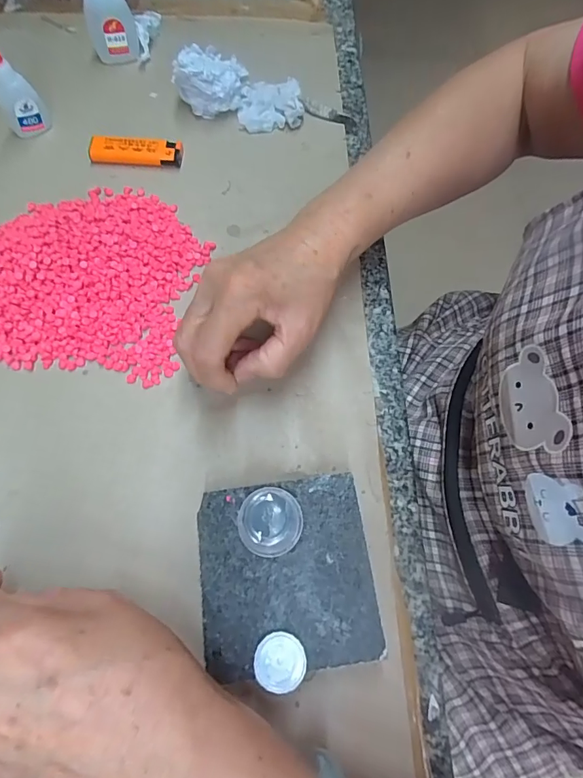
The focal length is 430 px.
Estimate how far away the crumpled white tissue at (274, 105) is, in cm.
41.1
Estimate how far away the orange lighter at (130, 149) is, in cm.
38.5
